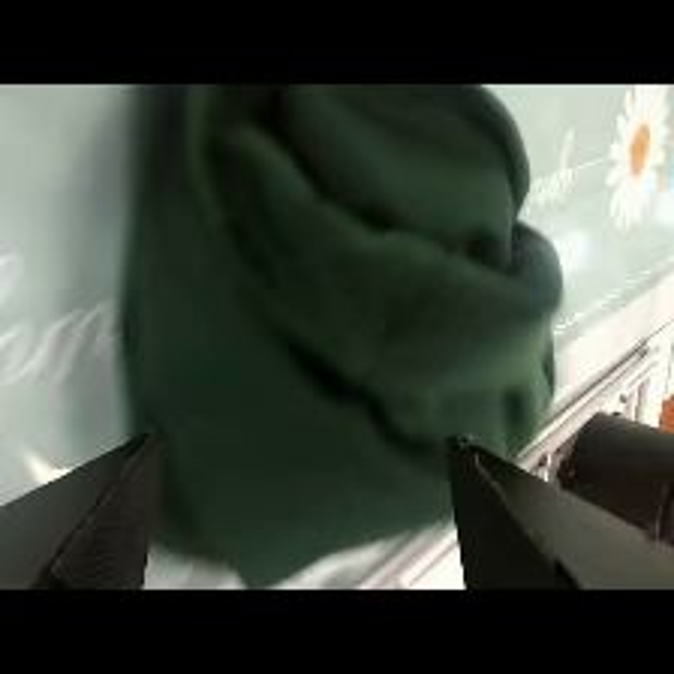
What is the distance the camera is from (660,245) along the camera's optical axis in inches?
25.91

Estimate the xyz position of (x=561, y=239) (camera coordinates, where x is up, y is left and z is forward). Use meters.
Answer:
(0.075, -0.168, 0.493)

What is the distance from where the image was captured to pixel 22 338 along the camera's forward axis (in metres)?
0.22

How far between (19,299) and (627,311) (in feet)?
1.79

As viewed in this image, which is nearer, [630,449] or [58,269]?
[58,269]

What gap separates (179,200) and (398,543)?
0.25 m

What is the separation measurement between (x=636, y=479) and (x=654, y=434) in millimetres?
46

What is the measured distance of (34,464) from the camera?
0.23 meters

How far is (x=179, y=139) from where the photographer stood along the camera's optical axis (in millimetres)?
234

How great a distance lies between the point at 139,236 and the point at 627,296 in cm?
50.2

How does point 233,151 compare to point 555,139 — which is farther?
point 555,139

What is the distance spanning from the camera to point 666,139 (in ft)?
2.00

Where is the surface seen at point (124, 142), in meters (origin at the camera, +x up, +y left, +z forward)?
(0.066, 0.061, 0.233)

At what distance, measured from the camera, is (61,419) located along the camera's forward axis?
234mm

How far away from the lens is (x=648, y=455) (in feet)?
1.67

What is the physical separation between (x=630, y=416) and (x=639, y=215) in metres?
0.19

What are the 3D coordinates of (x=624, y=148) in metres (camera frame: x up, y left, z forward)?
(0.150, -0.233, 0.543)

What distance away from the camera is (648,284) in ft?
2.15

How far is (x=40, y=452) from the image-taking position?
0.756ft

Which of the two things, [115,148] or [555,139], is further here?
[555,139]
